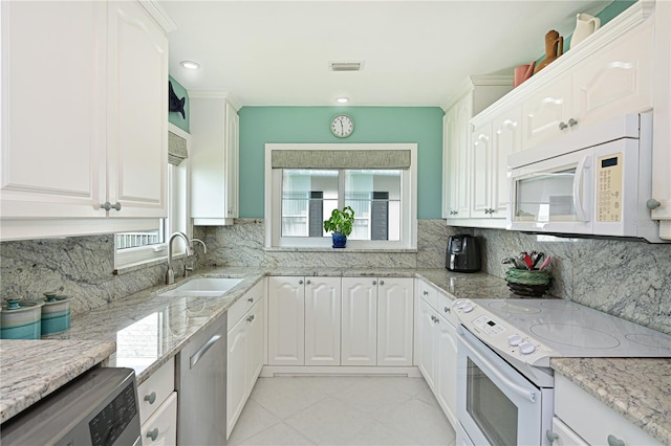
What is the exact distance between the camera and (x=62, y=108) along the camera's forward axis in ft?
3.45

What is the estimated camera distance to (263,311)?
9.80ft

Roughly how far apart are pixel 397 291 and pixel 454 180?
1069mm

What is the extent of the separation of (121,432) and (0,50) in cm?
95

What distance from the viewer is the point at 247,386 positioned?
255cm

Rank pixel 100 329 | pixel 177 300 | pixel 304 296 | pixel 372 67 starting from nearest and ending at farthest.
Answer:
pixel 100 329, pixel 177 300, pixel 372 67, pixel 304 296

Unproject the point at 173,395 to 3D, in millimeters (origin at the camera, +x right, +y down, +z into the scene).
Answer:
(-600, 639, 1342)

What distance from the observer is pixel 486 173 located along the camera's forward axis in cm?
248

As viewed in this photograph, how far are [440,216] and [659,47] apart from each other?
93.0 inches

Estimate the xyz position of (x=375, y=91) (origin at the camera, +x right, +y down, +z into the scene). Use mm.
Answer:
(336, -1095, 3014)

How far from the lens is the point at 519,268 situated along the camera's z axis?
221 centimetres

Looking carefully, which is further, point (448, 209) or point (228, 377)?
point (448, 209)

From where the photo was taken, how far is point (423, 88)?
2934mm

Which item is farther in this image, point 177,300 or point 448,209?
point 448,209

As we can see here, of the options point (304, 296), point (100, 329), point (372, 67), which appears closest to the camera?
point (100, 329)

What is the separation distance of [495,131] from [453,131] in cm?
81

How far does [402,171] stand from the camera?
3531 mm

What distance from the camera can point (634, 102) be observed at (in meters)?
1.25

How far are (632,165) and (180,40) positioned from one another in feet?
7.58

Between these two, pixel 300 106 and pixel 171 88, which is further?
pixel 300 106

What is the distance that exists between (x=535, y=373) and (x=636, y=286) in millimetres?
760

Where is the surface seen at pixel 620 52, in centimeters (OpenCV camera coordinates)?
(106, -63, 134)

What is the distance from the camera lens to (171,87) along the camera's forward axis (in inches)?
106
